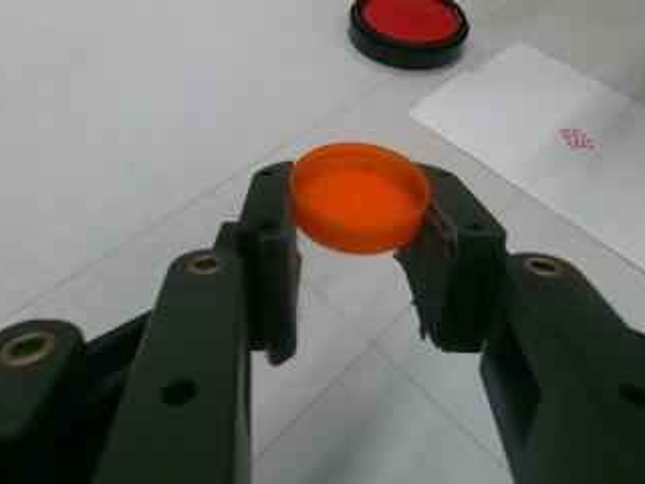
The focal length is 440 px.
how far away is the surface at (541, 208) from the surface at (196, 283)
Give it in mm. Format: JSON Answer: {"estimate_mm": 170}
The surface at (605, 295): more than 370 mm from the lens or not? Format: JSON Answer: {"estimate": false}
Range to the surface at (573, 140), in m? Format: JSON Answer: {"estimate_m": 0.219}
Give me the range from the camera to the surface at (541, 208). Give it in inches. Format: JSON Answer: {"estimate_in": 7.6}
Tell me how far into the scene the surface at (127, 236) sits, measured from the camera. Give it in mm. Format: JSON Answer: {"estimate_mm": 169}
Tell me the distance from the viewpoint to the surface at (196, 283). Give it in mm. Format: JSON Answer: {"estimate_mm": 70}
